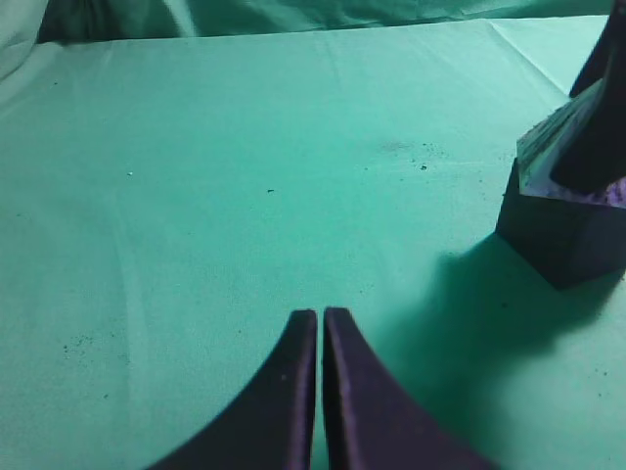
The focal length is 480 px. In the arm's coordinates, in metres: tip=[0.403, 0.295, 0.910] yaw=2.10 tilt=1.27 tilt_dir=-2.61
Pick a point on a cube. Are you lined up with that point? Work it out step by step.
Cube: pixel (558, 240)
Going straight down, the gripper lands: below the picture
Offset right in the picture ≈ 0.133 m
Offset up in the picture ≈ 0.133 m
Picture right, in the arm's axes = (cos(yaw), sin(yaw)) = (cos(2.10), sin(2.10)) = (-0.505, 0.863)
Picture up, in the arm's axes = (-sin(yaw), cos(yaw)) = (-0.863, -0.505)
Move = offset right · picture right + offset up · picture up = 0.133 · (-0.505, 0.863) + 0.133 · (-0.863, -0.505) = (-0.182, 0.048) m
Target = tip + move = (0.403, 0.295) + (-0.182, 0.048) = (0.221, 0.343) m
Distance to move = √((-0.182)² + 0.048²) = 0.188 m
Lined up (within 0.02 m)? 0.188 ≥ 0.02, so no
